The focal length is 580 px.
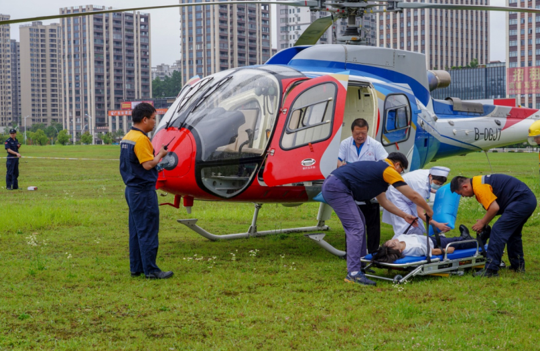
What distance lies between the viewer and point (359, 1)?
9406mm

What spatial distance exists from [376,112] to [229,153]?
91.0 inches

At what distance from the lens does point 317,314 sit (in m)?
5.56

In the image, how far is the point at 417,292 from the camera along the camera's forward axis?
632 centimetres

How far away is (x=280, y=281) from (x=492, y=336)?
107 inches

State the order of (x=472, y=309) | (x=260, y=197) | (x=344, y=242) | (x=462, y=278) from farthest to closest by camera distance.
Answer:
(x=344, y=242), (x=260, y=197), (x=462, y=278), (x=472, y=309)

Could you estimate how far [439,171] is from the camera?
7074mm

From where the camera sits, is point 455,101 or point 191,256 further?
point 455,101

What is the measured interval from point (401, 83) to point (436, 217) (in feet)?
11.3

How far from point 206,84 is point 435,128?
4455mm

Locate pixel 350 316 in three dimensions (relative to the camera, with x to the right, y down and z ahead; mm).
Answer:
(767, 1341, 5469)

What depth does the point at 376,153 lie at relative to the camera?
25.6ft

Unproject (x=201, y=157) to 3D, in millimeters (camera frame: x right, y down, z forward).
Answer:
(-909, -244, 7613)

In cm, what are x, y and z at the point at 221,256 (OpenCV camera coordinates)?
(-72, 120, 851)

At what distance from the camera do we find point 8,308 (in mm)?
5730

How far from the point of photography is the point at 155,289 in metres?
6.55

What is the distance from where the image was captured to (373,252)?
22.9 ft

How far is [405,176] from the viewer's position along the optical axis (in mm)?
7867

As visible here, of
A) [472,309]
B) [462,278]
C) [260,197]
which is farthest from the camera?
[260,197]

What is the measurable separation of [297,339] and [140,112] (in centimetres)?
344

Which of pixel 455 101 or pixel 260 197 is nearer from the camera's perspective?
pixel 260 197

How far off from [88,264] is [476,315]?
5.09m

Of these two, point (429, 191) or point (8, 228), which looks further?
point (8, 228)
